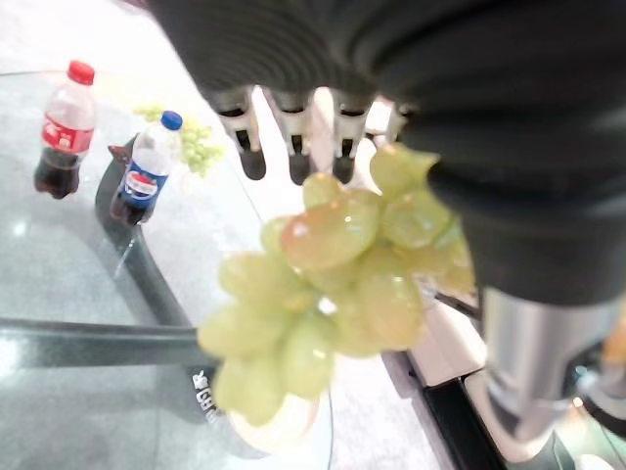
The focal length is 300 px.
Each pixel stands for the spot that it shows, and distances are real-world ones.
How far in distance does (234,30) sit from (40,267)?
0.546 metres

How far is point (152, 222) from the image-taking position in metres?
0.610

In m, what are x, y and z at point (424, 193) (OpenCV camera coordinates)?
(0.032, -0.018, 0.095)

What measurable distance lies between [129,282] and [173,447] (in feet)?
0.862

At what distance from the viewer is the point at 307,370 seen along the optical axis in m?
0.098

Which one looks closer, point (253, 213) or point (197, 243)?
point (197, 243)

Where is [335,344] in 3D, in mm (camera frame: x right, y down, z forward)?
(5, 30, 101)

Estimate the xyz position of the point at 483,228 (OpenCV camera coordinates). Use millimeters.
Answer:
(30, -4, 58)

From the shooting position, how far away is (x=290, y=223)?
0.094 metres

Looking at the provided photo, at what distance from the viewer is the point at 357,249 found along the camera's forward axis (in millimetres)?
93

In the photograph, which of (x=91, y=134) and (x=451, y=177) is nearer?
(x=451, y=177)

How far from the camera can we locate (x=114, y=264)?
515 millimetres

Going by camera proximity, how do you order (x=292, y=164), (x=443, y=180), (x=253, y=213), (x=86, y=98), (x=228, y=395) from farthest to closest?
(x=253, y=213)
(x=86, y=98)
(x=292, y=164)
(x=228, y=395)
(x=443, y=180)

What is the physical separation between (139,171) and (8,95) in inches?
12.49

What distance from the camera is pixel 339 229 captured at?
0.296ft

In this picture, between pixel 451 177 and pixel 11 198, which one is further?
pixel 11 198

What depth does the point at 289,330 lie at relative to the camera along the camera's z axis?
0.336ft

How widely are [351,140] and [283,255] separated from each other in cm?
7.3

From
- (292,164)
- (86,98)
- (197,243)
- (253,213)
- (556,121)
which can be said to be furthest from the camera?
(253,213)

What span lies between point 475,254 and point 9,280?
56.9 cm

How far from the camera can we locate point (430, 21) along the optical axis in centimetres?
4.4

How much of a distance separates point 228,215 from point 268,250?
70.1cm

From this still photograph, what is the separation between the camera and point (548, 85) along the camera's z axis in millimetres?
41
